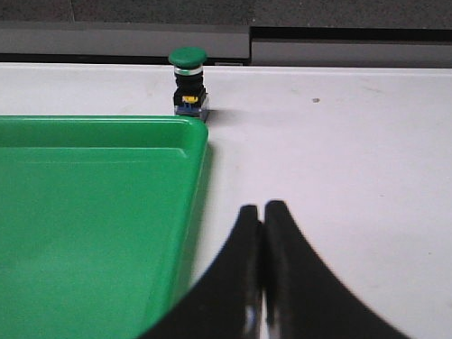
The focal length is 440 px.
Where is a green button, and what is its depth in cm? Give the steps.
Location: (189, 58)
Edges: (169, 57), (206, 57)
Size in the image = 206 - 169 = 37 px
Real size ~ 3.6 cm
Distance = focal length * real size / size in the image = 440 * 3.6 / 37 = 42.8 cm
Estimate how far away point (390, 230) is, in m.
0.344
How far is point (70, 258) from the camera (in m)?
0.317
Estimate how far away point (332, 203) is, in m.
0.370
